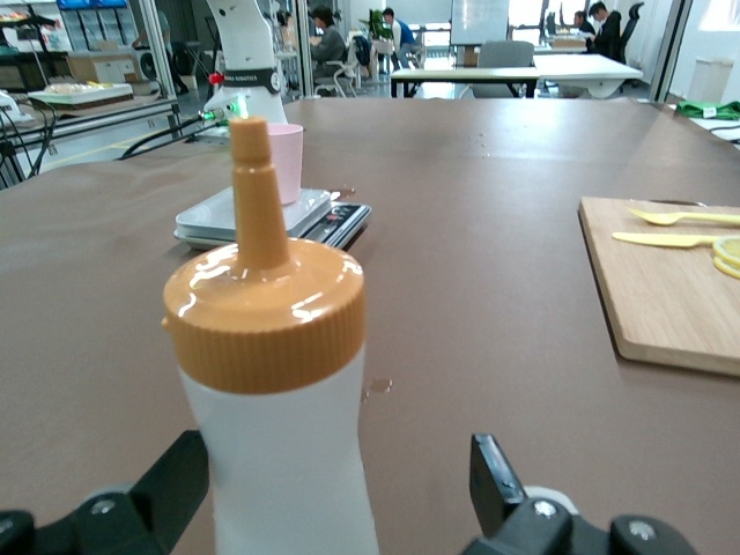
Is the cup a place that the bottle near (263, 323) reaches by moving closer to the camera or farther from the camera?

farther

The bottle to the left of the fingertips? True or false?

true

right or left: the cup position relative to gripper in the photo?

left

Which vertical image direction should the gripper follow to line up with the cup?

up

